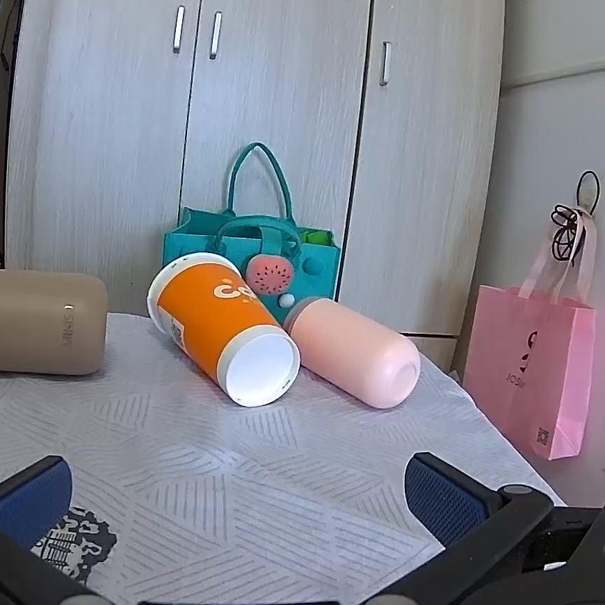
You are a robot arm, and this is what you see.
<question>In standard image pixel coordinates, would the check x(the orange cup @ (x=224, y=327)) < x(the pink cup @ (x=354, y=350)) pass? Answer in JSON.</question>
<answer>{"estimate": "yes"}</answer>
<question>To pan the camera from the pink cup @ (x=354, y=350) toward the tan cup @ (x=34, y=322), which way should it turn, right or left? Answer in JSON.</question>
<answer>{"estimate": "left"}</answer>
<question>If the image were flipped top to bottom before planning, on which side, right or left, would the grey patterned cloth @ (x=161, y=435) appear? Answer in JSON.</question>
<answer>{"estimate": "left"}</answer>
